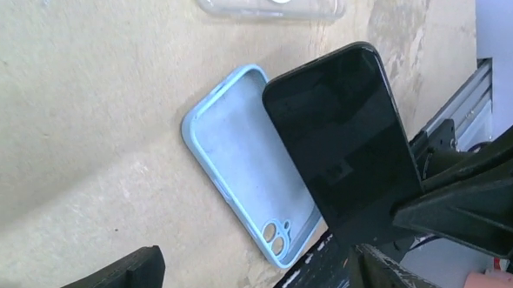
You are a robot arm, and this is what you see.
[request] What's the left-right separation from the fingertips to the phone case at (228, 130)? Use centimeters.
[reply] 2.4 cm left
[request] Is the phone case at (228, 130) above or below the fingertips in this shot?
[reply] above
